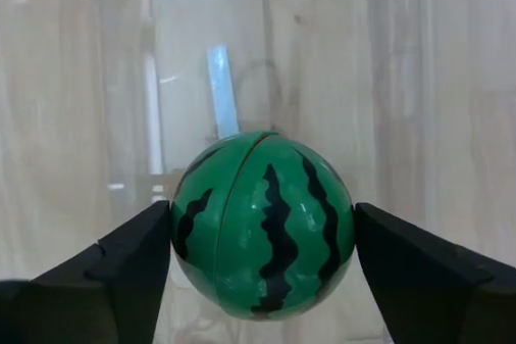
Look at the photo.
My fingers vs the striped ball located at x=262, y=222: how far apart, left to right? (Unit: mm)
4 mm to the left

